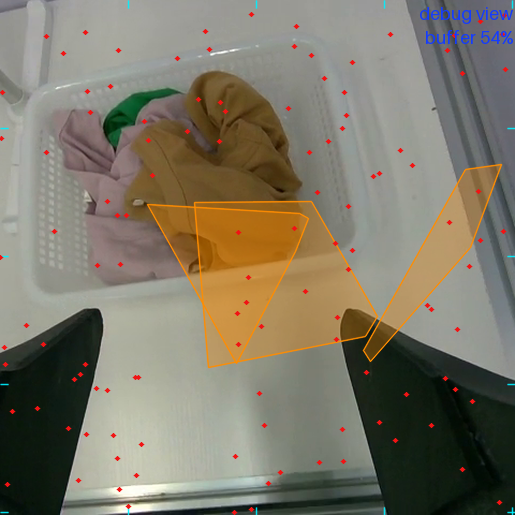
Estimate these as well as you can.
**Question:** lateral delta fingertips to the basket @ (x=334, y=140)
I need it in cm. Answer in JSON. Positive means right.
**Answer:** {"right_cm": 11.5}

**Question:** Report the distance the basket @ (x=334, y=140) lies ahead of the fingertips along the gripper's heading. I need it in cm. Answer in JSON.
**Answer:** {"answer_cm": 29.2}

